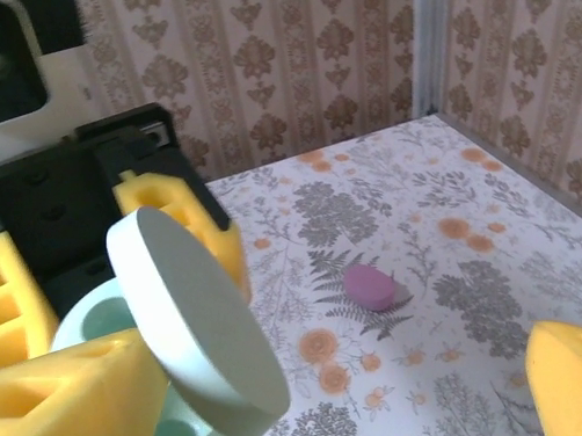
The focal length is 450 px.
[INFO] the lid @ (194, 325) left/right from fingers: 2.9 centimetres left.
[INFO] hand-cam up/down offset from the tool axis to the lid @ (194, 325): 0.9 centimetres up.
